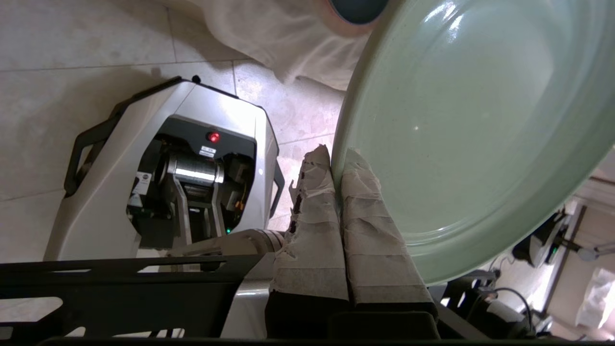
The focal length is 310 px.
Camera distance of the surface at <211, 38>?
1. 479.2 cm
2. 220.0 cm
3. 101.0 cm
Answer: 3
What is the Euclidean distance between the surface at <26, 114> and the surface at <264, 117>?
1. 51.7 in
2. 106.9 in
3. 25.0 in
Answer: 3
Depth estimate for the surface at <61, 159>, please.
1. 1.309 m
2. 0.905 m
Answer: 2
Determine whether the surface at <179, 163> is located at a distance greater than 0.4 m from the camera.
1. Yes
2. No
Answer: 1
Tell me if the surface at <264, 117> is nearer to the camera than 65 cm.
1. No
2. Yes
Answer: 1
